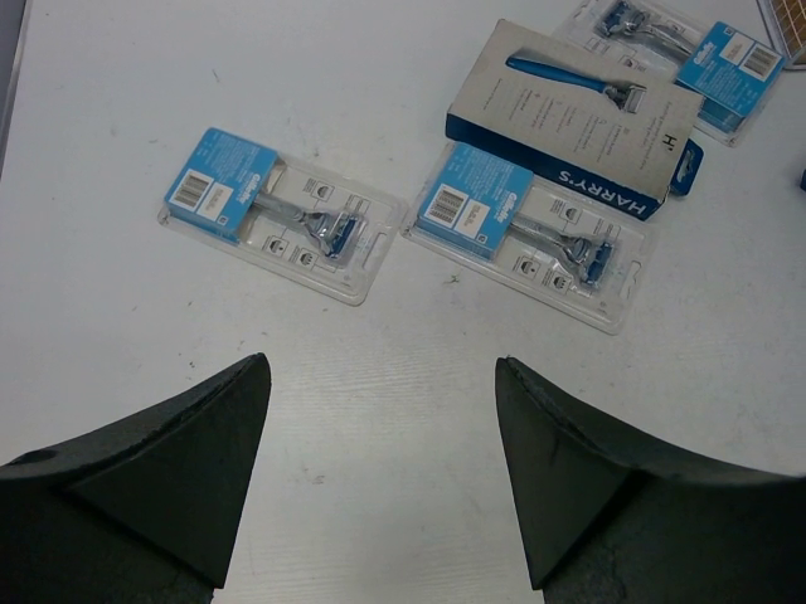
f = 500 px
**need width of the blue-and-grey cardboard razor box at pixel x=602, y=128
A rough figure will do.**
115 millimeters

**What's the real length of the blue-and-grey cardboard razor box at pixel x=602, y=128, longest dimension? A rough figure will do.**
210 millimeters

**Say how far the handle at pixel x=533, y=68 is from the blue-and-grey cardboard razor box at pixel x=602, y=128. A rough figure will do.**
80 millimeters

